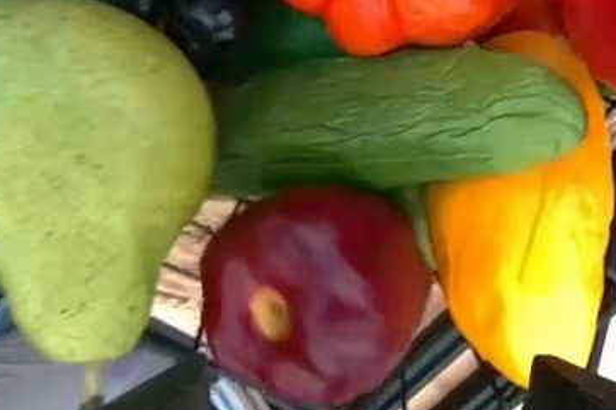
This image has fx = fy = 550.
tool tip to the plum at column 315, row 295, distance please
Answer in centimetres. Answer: About 4.6 centimetres.
